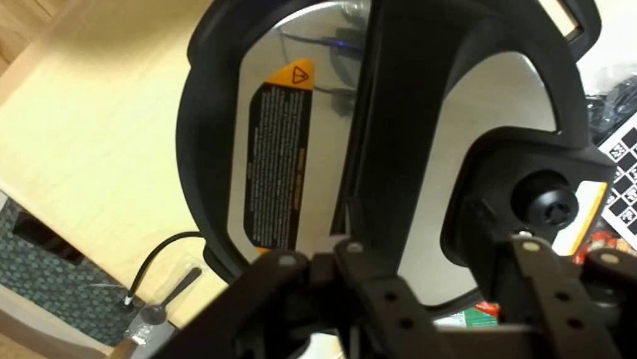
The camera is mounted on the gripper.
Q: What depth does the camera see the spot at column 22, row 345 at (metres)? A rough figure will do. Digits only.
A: 1.10
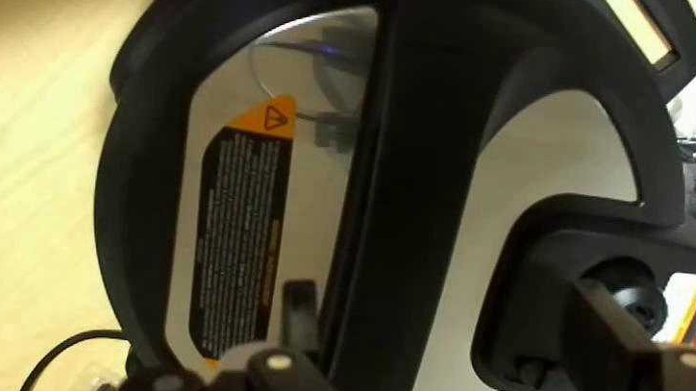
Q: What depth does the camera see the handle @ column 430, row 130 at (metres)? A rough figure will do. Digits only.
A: 0.26
